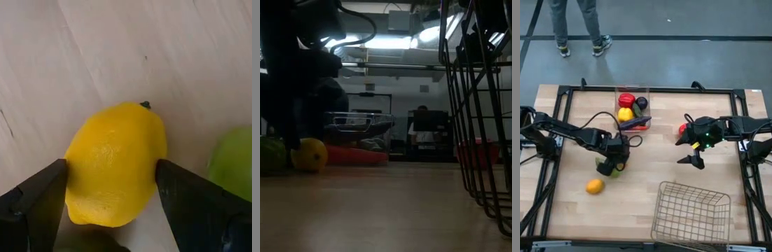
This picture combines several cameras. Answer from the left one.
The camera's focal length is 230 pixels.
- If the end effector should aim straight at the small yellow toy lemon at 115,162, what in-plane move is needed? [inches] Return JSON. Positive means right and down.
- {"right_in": 0.0, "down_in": -0.3}
